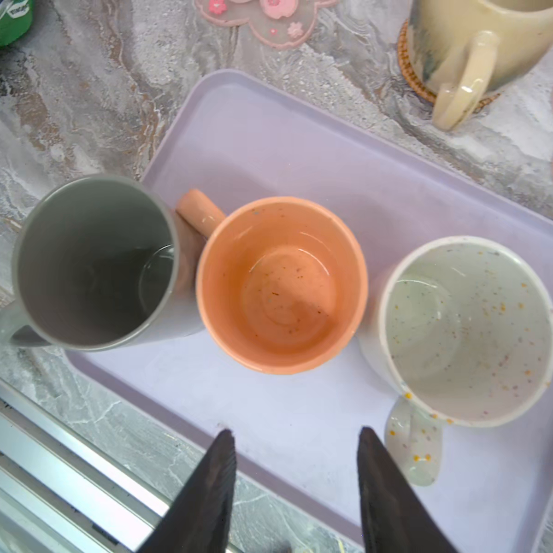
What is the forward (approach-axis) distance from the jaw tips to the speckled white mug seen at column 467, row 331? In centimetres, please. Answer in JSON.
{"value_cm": 12.8}
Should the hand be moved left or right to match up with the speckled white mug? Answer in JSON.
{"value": "right"}
